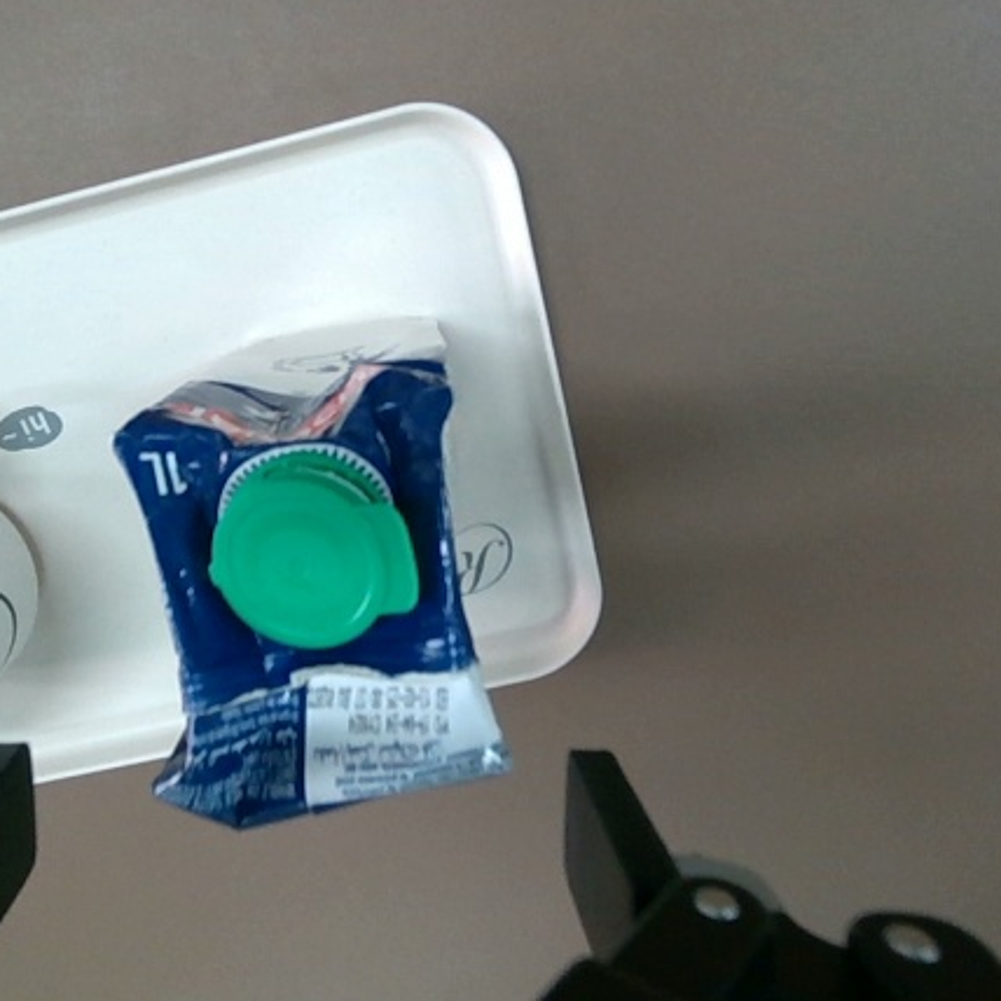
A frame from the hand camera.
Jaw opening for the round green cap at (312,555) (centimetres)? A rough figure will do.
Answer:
Roughly 3 centimetres
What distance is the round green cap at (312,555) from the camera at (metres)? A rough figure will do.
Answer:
Roughly 0.15 metres
